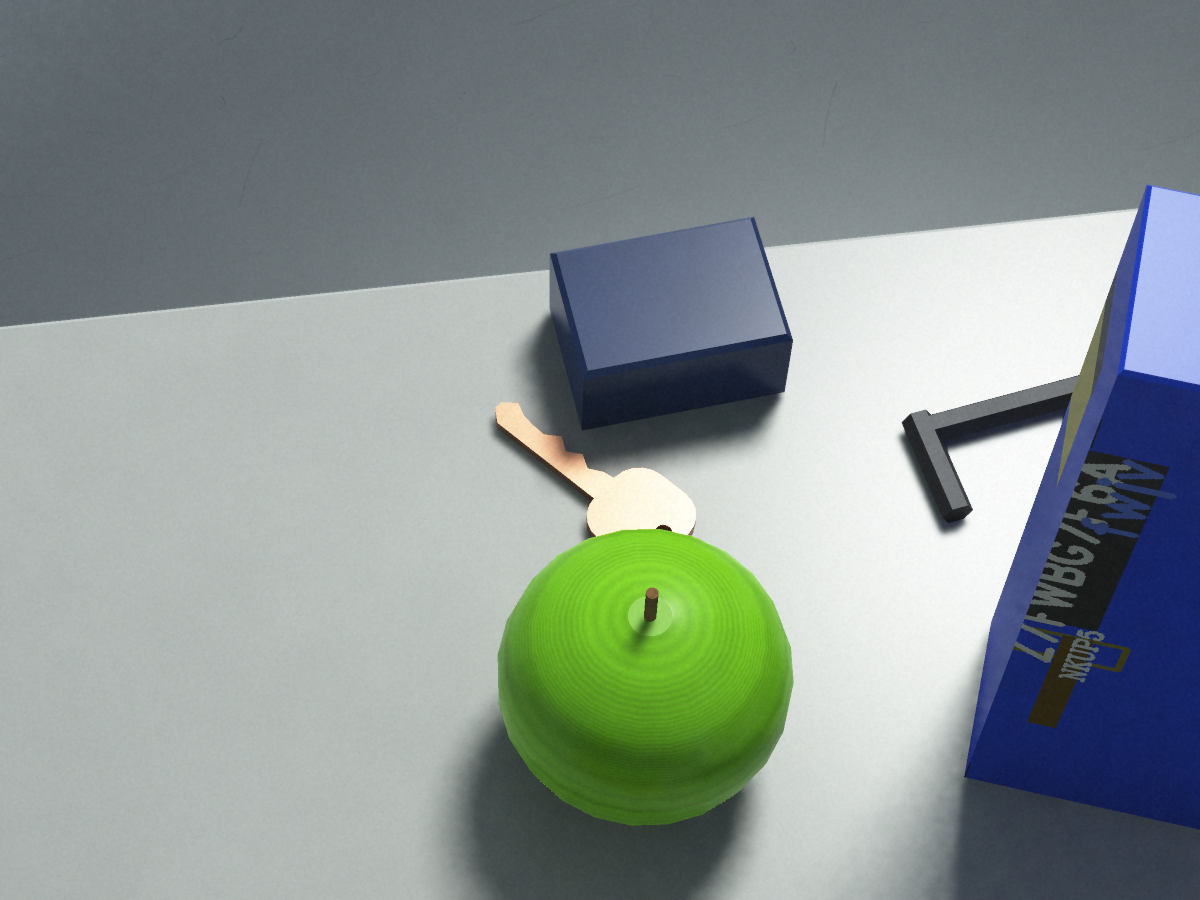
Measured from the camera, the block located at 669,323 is 22.6 in away.
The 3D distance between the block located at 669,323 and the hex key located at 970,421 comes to 2.9 in.
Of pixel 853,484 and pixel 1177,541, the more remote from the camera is pixel 853,484.
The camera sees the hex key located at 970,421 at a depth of 23.0 in.
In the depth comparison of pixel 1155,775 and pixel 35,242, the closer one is pixel 1155,775.
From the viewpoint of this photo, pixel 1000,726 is 20.5 in away.
